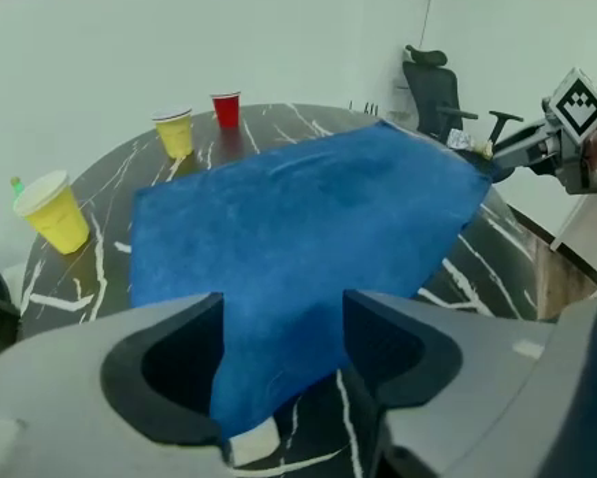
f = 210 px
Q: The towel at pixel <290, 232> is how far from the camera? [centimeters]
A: 22.0 centimeters
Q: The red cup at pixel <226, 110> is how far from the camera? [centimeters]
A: 38.8 centimeters
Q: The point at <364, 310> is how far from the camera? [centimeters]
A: 8.1 centimeters
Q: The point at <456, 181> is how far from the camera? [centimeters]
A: 30.4 centimeters
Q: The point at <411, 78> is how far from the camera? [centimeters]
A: 102.0 centimeters
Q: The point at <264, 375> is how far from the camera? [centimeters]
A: 13.6 centimeters
